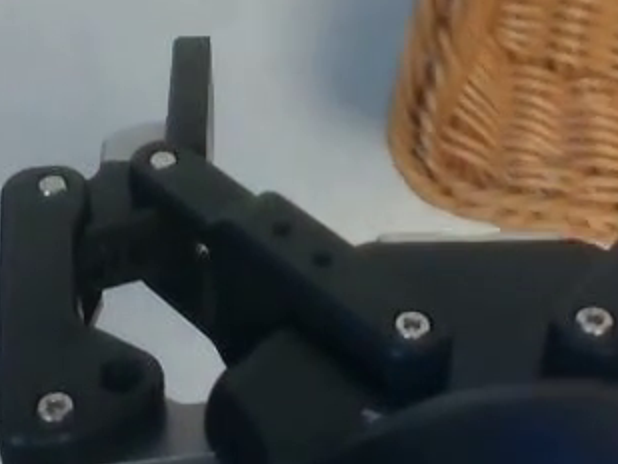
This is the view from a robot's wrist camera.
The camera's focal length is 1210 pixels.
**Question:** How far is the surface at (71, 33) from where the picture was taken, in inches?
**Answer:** The surface at (71, 33) sits about 16.4 inches away.

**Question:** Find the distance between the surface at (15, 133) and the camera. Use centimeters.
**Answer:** Estimated at 44.1 centimeters.

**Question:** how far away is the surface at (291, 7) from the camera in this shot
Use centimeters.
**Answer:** Somewhere near 40.6 centimeters.

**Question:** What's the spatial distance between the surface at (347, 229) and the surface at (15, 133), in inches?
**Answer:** Roughly 5.0 inches in a straight line.

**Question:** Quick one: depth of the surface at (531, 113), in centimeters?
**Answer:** Around 39.4 centimeters.

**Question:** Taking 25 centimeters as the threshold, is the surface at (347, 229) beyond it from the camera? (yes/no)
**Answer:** yes

